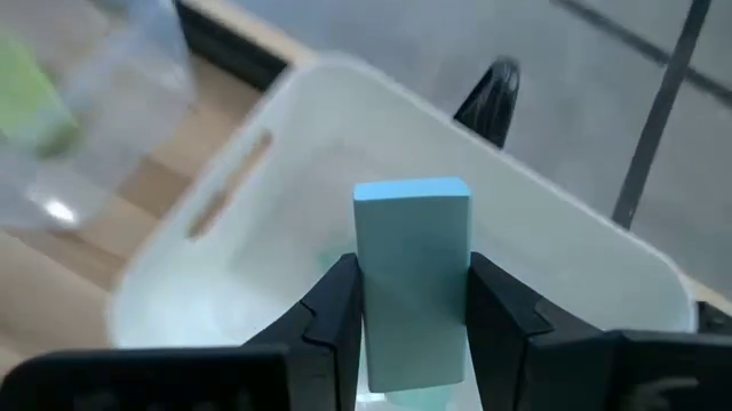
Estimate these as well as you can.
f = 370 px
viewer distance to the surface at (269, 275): 214 millimetres
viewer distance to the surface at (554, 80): 1328 millimetres
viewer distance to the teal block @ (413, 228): 88 millimetres
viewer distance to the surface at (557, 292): 222 millimetres
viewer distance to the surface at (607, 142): 1290 millimetres
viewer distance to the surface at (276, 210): 217 millimetres
